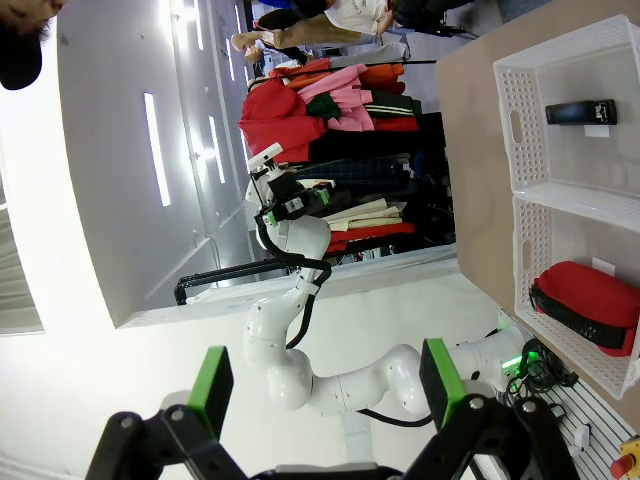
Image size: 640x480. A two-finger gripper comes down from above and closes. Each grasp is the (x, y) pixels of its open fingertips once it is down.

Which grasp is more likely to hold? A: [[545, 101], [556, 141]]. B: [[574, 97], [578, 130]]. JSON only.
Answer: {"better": "B", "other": "misses"}

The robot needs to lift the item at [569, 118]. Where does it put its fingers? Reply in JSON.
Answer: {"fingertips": [[581, 94], [587, 132]]}

